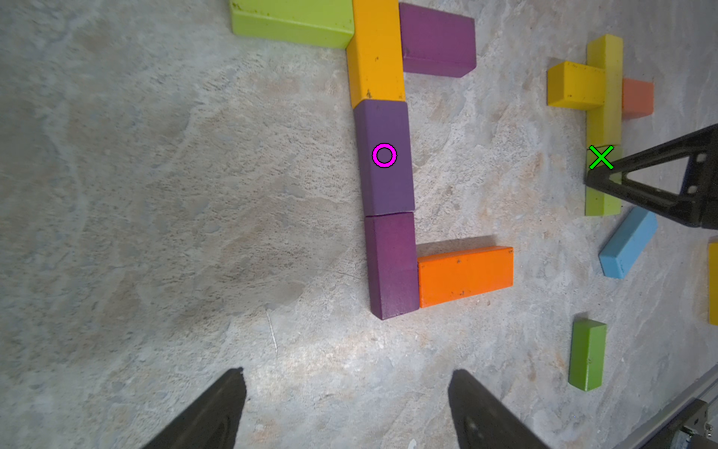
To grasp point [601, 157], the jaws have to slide right.
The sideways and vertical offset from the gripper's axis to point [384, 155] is 2.0 cm to the right and 6.2 cm up.
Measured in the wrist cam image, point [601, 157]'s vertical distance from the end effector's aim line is 4.4 cm up.
